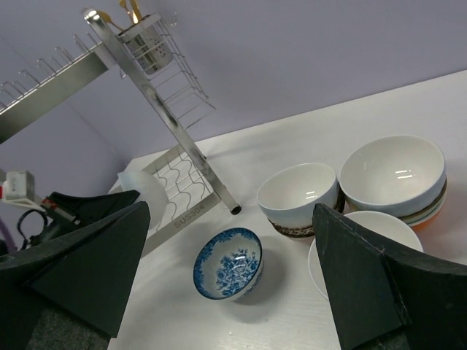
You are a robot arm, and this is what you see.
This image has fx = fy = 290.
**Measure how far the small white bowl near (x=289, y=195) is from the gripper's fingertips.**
311 mm.

